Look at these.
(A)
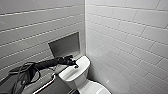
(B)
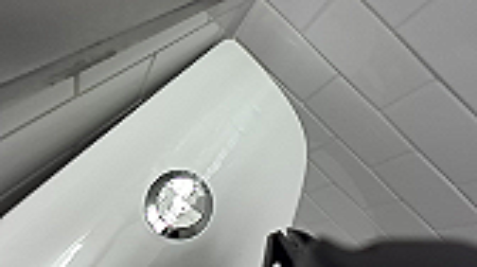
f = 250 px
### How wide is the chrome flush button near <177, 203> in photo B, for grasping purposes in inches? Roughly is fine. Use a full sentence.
The chrome flush button near <177, 203> in photo B is approximately 2 inches in width.

